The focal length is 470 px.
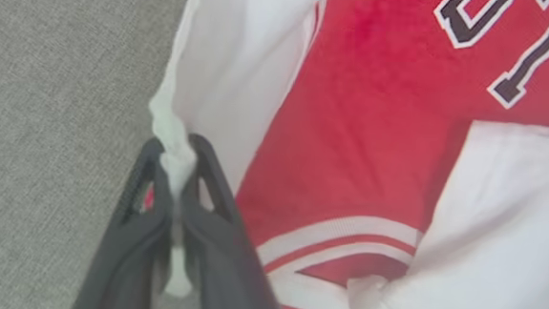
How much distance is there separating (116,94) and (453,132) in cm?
15.5

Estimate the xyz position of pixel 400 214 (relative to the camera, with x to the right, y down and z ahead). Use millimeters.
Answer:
(54, 26, 219)

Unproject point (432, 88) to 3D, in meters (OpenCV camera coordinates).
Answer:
(0.070, -0.030, 0.220)

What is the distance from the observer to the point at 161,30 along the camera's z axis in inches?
8.61

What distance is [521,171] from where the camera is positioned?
21.1 centimetres

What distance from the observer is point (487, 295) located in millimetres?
205

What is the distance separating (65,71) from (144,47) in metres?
0.04

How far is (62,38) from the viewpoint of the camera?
219 millimetres

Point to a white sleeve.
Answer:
(259, 7)

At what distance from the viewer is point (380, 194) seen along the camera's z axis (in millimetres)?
219

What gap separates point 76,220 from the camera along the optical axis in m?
0.22

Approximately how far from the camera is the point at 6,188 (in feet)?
0.72

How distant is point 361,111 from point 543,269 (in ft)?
0.32

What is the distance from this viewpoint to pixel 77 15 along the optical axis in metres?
0.22
